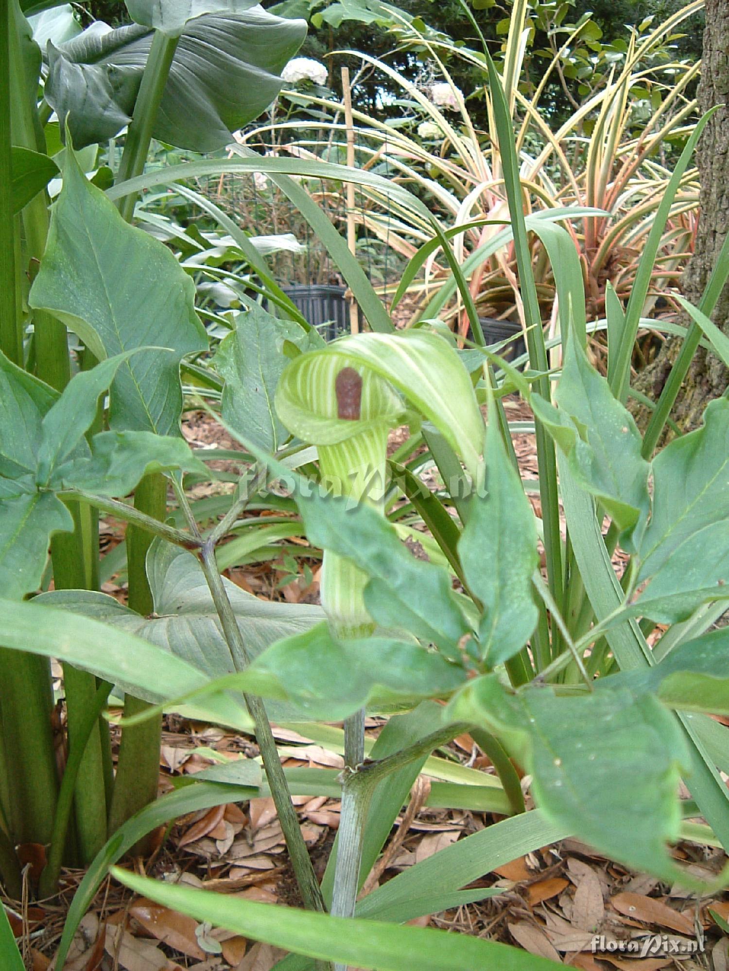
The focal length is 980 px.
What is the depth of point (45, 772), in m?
0.714
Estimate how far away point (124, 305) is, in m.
0.539
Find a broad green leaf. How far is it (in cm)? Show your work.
Position in the image: (118, 301)
Endpoints: (66, 151), (177, 427)
Apparent span = √((177 − 66)² + (427 − 151)²) = 297 px
True span ≈ 16.2 cm
Depth = focal length × true span ÷ apparent span = 980 × 16.2 ÷ 297 = 53.5 cm
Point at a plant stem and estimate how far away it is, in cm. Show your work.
Position in the image: (149, 490)
Endpoints: (138, 851), (155, 36)
Apparent span = √((155 − 138)² + (851 − 36)²) = 815 px
True span ≈ 59.9 cm
Depth = focal length × true span ÷ apparent span = 980 × 59.9 ÷ 815 = 72.0 cm
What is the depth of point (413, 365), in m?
0.393
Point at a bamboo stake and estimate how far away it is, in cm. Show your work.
Position in the image: (350, 191)
Endpoints: (346, 67), (354, 333)
Apparent span = √((354 − 346)² + (333 − 67)²) = 266 px
True span ≈ 46.9 cm
Depth = focal length × true span ÷ apparent span = 980 × 46.9 ÷ 266 = 172.8 cm
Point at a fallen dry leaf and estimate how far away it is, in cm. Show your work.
Position in the image: (651, 912)
Endpoints: (611, 897), (693, 927)
Apparent span = √((693 − 611)² + (927 − 897)²) = 87 px
True span ≈ 6.6 cm
Depth = focal length × true span ÷ apparent span = 980 × 6.6 ÷ 87 = 74.3 cm
